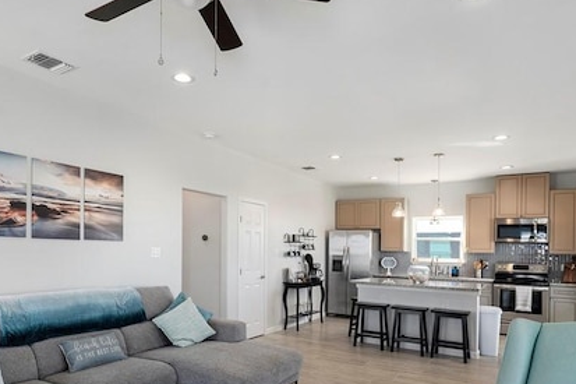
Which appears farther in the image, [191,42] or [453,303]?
[453,303]

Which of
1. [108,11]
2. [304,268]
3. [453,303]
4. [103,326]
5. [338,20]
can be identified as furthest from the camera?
[304,268]

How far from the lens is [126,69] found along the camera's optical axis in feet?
10.8

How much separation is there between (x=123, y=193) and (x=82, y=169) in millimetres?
492

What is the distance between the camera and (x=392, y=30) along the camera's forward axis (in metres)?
2.71

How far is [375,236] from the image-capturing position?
8.57 m

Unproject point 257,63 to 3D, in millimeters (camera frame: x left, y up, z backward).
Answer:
(234, 932, -3175)

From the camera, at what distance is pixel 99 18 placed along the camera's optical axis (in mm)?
2151

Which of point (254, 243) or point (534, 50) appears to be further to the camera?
point (254, 243)

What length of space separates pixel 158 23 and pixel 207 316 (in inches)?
107

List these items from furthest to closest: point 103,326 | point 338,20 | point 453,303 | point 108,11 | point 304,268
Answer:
point 304,268, point 453,303, point 103,326, point 338,20, point 108,11

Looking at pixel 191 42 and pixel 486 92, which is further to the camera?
pixel 486 92

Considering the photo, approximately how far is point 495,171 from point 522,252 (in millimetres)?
1581

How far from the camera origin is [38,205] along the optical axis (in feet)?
11.2

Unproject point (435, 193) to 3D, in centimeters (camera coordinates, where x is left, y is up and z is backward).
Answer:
(-293, -6, -849)

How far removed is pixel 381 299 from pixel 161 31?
4765mm

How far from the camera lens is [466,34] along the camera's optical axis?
9.05ft

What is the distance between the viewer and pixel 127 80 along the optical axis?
3.50 m

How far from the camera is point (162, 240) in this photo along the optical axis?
459 cm

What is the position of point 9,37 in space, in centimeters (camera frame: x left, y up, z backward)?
(186, 102, -281)

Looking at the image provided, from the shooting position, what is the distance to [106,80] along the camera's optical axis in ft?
11.5

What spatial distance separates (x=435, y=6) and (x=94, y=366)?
10.9ft

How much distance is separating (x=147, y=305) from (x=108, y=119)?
1.86m
